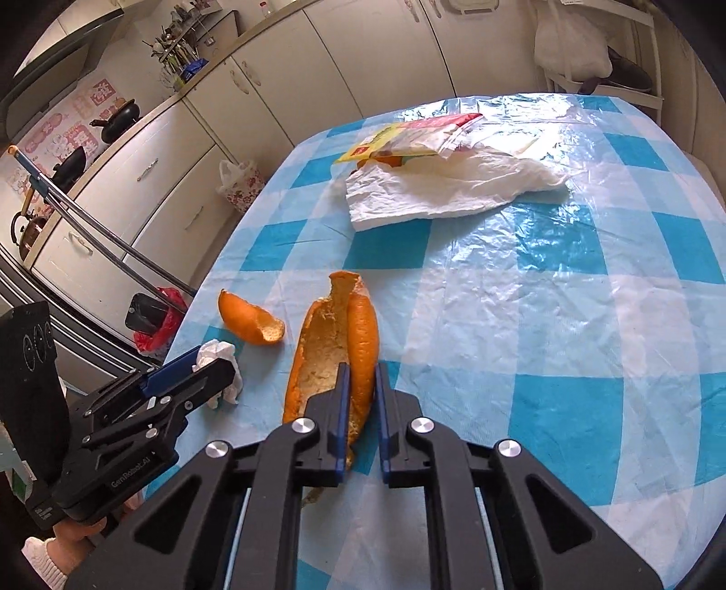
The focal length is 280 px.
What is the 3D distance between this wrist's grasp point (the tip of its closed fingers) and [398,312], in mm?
42

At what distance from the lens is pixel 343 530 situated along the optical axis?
0.317 feet

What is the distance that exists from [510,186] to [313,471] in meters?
0.194

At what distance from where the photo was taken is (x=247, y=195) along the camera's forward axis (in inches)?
44.81

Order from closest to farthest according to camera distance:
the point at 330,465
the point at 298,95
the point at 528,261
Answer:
1. the point at 330,465
2. the point at 528,261
3. the point at 298,95

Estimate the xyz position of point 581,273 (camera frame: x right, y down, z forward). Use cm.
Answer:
(11.6, -1.6, 11.4)

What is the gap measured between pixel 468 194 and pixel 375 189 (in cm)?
6.5

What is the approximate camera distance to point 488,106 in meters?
0.227

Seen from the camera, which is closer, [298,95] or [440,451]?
[440,451]

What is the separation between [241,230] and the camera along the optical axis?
278 mm

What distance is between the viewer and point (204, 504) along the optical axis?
42mm

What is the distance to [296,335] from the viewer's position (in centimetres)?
17.0

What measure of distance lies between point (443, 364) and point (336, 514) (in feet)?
0.291

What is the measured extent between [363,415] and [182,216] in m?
1.278

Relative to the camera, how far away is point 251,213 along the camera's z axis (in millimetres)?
292

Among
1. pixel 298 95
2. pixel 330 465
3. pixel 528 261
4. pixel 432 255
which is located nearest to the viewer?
pixel 330 465

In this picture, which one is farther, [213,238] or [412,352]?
[213,238]

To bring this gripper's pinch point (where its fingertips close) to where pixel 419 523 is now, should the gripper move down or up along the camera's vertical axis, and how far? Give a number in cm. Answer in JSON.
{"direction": "down", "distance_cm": 5.5}

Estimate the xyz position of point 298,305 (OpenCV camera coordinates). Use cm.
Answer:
(-4.3, 0.1, 18.4)

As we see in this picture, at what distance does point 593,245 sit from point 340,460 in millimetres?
166

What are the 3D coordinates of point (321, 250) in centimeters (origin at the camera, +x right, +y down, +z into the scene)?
(-3.1, -4.0, 20.5)

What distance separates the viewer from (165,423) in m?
0.102

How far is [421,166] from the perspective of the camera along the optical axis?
0.626ft

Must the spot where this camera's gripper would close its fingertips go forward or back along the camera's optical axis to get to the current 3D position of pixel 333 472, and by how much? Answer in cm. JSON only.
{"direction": "back", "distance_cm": 6.6}

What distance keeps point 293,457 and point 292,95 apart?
1.217 meters

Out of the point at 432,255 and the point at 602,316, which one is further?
the point at 432,255

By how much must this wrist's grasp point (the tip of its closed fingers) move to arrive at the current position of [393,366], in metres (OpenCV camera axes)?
(0.014, -0.006, 0.006)
